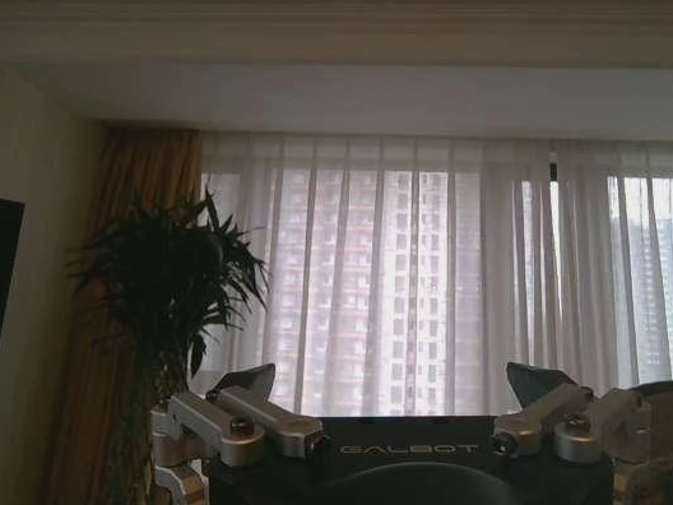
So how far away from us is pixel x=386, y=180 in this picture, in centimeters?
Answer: Somewhere near 280.3 cm.
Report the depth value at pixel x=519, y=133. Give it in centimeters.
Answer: 256.5 cm from the camera.
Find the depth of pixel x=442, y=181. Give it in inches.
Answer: Depth: 109.1 in.
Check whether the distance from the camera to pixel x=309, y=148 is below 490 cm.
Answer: Yes
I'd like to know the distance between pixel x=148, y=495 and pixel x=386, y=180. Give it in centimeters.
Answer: roughly 196.2 cm
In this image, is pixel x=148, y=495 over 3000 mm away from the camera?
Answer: No
